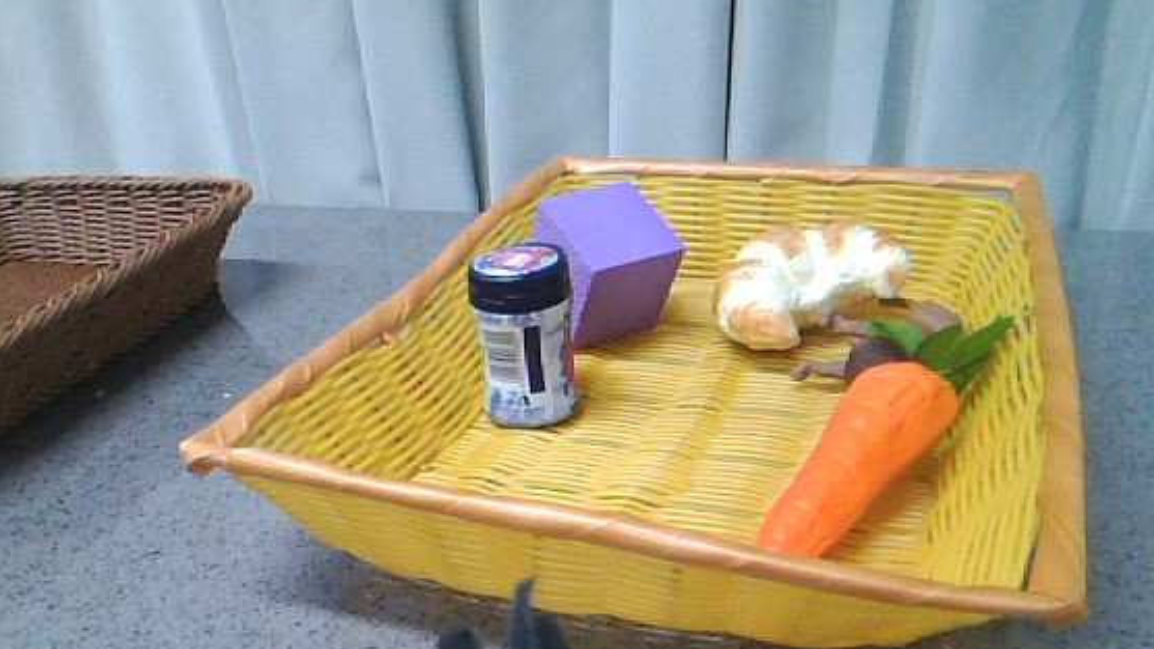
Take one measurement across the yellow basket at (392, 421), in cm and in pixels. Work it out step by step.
Real size ~ 29.9 cm
Edge pixels: (264, 386), (1077, 415)
Apparent size = sqrt((1077 - 264)**2 + (415 - 386)**2) = 814 px
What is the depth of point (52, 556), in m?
0.44
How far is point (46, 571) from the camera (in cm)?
43.2
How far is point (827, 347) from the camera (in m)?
0.54
